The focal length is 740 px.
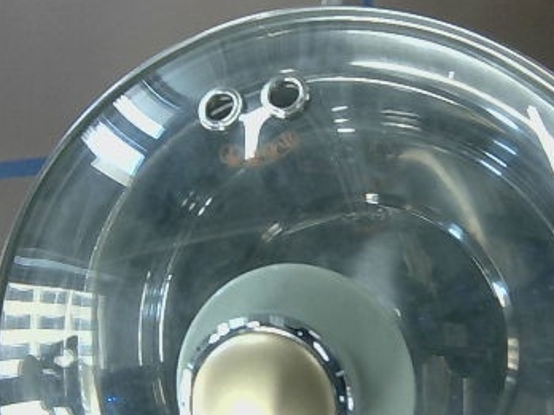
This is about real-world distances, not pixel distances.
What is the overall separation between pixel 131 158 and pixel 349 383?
0.13 metres

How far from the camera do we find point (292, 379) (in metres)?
0.17

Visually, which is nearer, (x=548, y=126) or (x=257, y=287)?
(x=257, y=287)

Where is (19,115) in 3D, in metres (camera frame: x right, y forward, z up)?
(-0.149, 0.434, 0.054)

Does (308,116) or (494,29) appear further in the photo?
(494,29)

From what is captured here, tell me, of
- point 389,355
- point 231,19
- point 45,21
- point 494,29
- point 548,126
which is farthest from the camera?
point 45,21

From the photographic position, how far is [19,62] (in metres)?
0.44

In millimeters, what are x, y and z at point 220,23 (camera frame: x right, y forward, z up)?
(-31, 401, 101)

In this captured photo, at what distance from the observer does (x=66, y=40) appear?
42.8 centimetres

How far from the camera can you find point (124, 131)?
0.861 feet

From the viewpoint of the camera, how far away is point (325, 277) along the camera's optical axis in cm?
20.4

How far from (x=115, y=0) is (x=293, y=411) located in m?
0.31

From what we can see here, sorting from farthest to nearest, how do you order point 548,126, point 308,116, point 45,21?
1. point 45,21
2. point 308,116
3. point 548,126

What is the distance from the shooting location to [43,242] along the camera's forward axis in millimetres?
269

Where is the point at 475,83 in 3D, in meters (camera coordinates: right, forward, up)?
(0.064, 0.235, 0.040)

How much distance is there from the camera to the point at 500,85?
0.23 metres

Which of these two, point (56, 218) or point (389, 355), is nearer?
point (389, 355)

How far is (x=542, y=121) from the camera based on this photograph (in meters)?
0.23

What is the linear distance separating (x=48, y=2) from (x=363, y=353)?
32.4 centimetres

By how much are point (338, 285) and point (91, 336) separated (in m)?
0.12

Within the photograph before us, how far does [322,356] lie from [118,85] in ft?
0.42

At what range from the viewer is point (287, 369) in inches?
6.92

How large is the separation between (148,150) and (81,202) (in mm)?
31
